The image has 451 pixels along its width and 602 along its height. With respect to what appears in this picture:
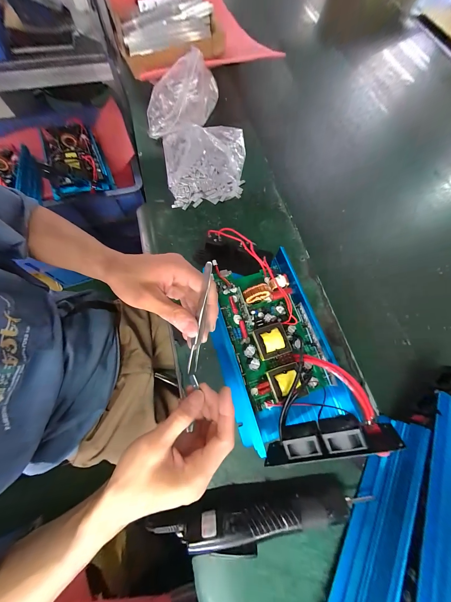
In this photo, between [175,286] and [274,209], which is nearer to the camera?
[175,286]

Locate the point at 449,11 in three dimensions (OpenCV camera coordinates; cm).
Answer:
(86.0, -111.4, 78.7)

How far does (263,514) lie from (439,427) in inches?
9.30

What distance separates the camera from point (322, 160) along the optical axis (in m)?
0.570

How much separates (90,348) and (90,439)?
165mm

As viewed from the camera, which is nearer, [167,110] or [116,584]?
[167,110]

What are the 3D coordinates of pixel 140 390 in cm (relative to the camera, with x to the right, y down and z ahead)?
(-17.7, 18.6, 42.7)

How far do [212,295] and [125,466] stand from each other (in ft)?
0.564

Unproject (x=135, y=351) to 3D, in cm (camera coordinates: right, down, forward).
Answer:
(-19.4, 10.8, 43.9)

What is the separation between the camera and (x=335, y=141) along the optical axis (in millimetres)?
525

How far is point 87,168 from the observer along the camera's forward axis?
57.8 cm

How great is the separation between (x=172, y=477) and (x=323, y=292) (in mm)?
345

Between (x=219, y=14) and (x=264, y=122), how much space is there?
1.443 ft

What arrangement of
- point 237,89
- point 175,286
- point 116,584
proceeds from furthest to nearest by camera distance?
point 237,89
point 116,584
point 175,286

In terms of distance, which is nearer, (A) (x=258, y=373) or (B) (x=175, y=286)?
(B) (x=175, y=286)

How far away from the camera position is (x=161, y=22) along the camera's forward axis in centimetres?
50.3

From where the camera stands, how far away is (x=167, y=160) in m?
0.449

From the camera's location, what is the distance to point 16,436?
10.15 inches

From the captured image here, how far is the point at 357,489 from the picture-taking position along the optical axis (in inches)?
10.77

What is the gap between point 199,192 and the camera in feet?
1.433

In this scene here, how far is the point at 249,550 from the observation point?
0.747 feet

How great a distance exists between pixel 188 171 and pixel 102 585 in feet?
3.941

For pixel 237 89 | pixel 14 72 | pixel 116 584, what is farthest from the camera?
pixel 237 89
